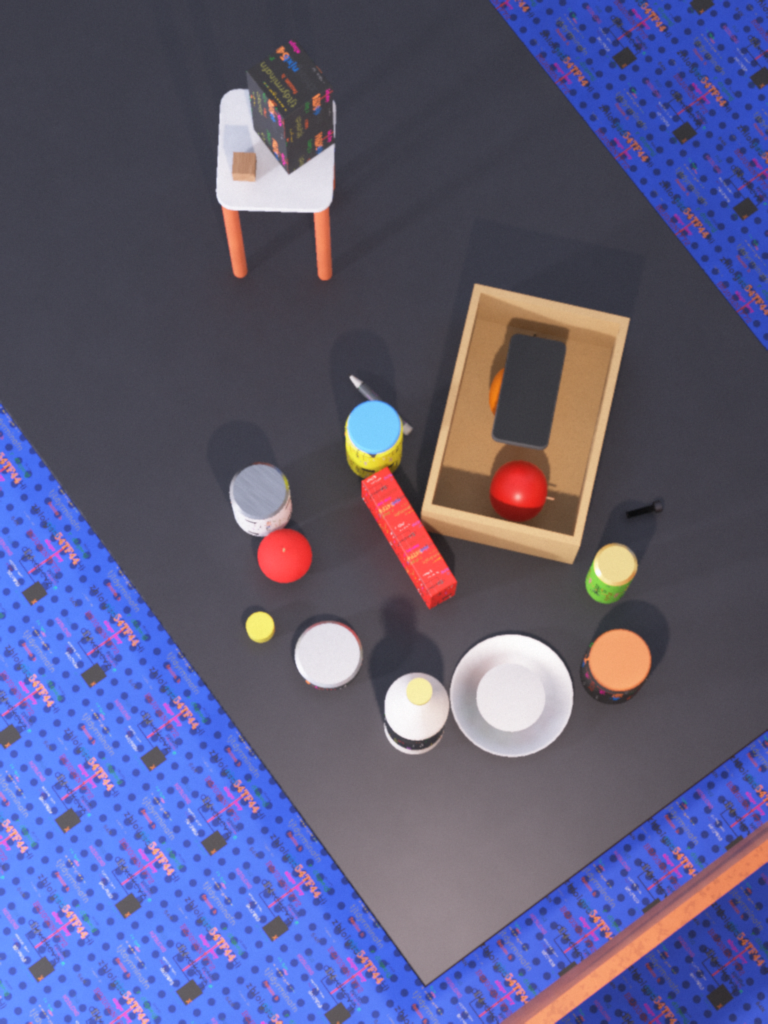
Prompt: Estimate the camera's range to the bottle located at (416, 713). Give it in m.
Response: 2.98 metres

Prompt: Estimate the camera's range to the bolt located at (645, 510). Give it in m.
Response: 3.26 metres

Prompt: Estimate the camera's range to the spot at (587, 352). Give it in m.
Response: 3.31 metres

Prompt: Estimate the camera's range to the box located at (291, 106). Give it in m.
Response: 2.87 metres

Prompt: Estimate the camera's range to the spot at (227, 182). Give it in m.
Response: 3.05 metres

